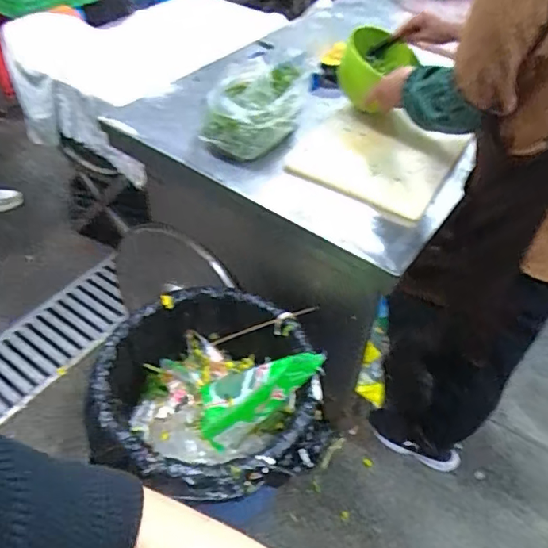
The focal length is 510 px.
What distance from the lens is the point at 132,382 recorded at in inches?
49.42

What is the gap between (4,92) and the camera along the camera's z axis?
2.451 m

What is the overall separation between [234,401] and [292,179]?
474 millimetres

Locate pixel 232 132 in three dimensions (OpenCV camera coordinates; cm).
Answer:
(-8.4, -28.8, 104.3)

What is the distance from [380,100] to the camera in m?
1.127

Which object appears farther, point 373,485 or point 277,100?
point 373,485

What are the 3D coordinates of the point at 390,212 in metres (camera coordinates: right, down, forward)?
(0.237, -0.124, 1.045)

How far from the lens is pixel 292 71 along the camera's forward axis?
45.65 inches

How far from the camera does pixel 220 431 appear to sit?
3.444ft

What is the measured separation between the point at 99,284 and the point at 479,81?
4.962ft

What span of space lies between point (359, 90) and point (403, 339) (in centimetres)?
73.9

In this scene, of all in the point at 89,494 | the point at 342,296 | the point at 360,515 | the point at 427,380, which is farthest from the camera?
the point at 427,380

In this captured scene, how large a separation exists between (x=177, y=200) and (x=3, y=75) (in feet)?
5.528

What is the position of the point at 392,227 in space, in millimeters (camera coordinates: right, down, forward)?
(230, -91, 998)

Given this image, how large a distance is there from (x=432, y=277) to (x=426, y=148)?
42.4 cm

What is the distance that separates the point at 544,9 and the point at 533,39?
1.44 inches

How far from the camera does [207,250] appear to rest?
4.309 feet

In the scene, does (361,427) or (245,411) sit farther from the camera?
(361,427)

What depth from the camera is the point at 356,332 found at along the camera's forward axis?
1.141m

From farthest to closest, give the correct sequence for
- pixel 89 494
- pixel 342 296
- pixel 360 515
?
pixel 360 515
pixel 342 296
pixel 89 494

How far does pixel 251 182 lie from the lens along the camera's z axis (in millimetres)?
1058

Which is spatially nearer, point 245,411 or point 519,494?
point 245,411

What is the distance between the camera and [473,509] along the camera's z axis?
134.4 centimetres
